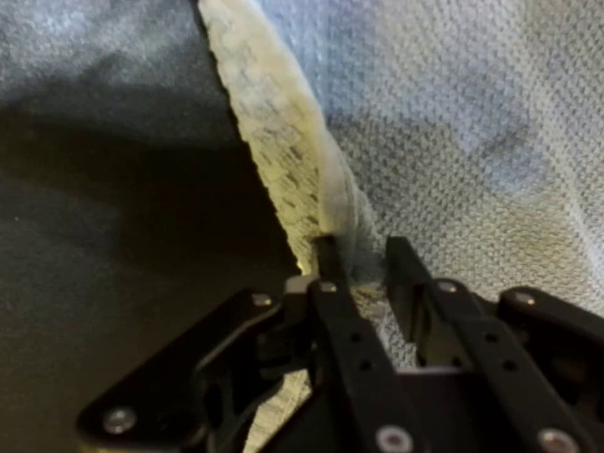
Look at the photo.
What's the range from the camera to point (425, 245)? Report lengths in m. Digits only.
0.194

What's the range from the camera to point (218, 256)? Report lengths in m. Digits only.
0.168

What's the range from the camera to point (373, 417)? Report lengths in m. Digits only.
0.073

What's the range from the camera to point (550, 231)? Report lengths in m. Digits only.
0.213

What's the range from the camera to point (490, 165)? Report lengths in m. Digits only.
0.196

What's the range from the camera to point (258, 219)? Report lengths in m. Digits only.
0.170

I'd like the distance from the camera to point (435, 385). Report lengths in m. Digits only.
0.093

